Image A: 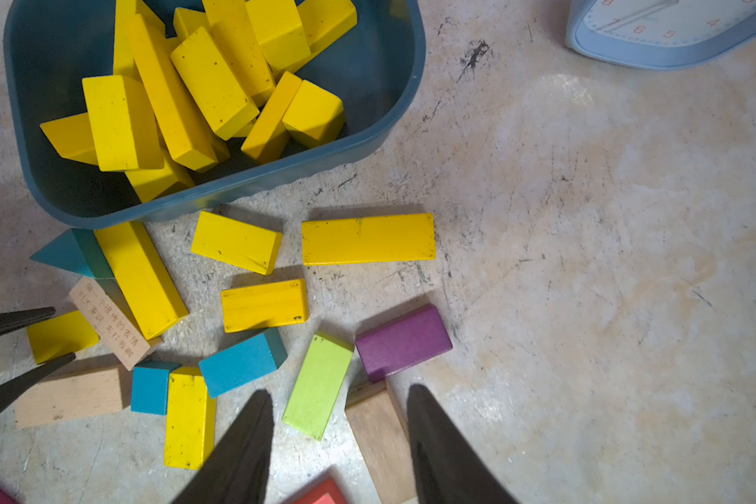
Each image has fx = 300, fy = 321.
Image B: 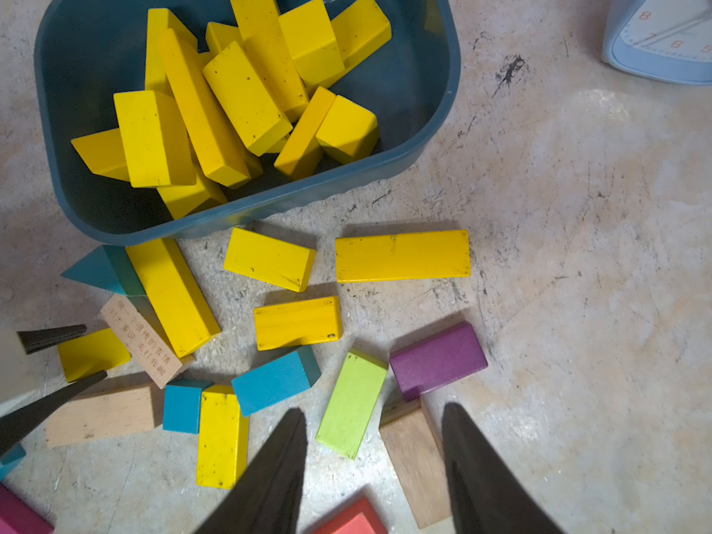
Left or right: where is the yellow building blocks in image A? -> left
